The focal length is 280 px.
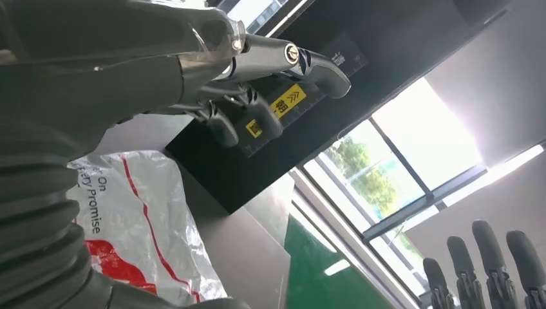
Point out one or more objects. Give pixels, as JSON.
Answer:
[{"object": "package", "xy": [129, 219]}]

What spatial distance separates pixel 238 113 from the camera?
399 mm
